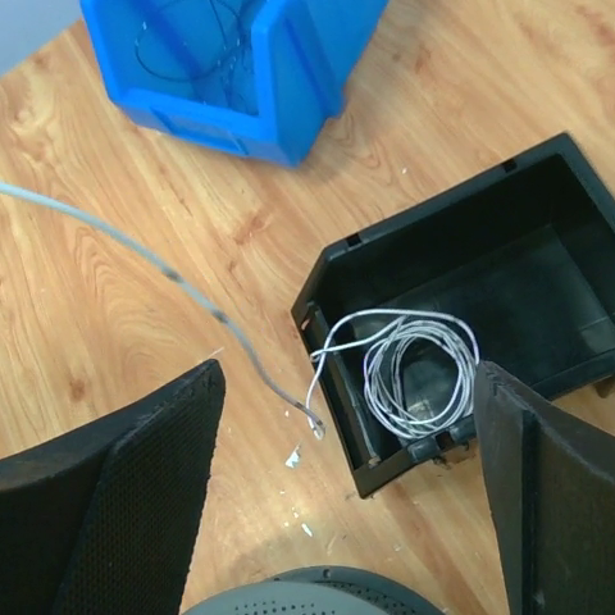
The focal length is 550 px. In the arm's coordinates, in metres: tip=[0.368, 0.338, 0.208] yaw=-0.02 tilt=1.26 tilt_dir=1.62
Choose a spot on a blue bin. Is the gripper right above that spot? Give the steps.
Blue bin: at (223, 69)
Going straight down, the gripper lands at: (409, 436)
Error right in the image: about -0.156 m
Error up in the image: about 0.306 m
Image right, in the arm's axes = (cos(yaw), sin(yaw)) = (cos(-0.02), sin(-0.02)) = (1.000, -0.020)
Image up, in the arm's axes = (-sin(yaw), cos(yaw)) = (0.020, 1.000)
Move = error right * image right + error up * image up = -0.156 * (1.000, -0.020) + 0.306 * (0.020, 1.000) = (-0.150, 0.309) m
New position = tip + move = (0.368, 0.338) + (-0.150, 0.309) = (0.218, 0.647) m
Length of the move = sqrt((-0.150)^2 + 0.309^2) = 0.343 m
Lined up (within 0.02 m)? 0.343 >= 0.02, so no
